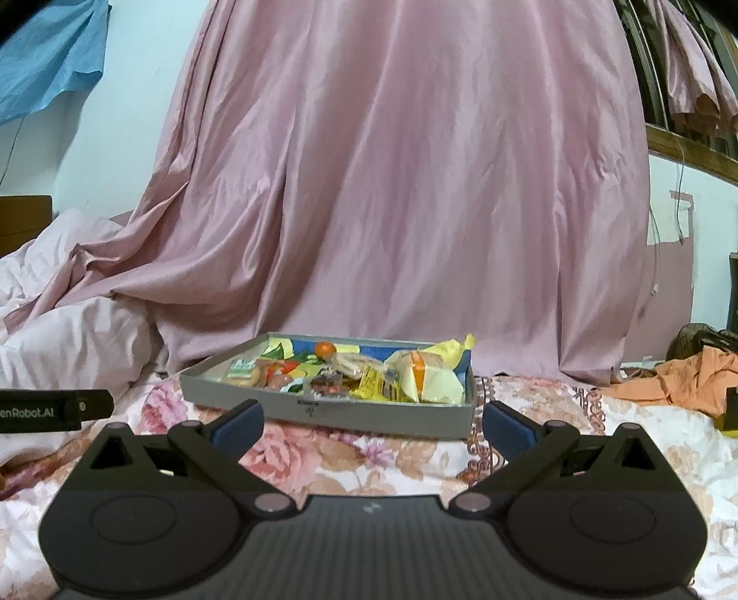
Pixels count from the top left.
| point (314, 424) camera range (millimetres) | 345 |
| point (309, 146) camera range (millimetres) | 540 |
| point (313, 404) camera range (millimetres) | 335 |
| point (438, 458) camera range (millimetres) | 327 |
